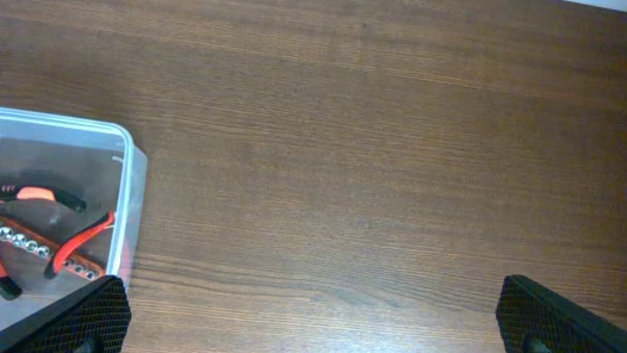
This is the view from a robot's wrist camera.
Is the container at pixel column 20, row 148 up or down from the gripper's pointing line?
Move down.
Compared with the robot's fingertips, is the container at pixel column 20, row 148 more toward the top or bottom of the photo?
The container at pixel column 20, row 148 is nearer the top of the photo than the robot's fingertips.
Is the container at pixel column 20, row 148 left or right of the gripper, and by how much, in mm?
308 mm to the left, approximately.
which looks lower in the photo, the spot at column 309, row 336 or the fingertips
In the photo, the spot at column 309, row 336 appears lower than the fingertips.
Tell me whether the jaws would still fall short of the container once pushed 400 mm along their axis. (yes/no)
No
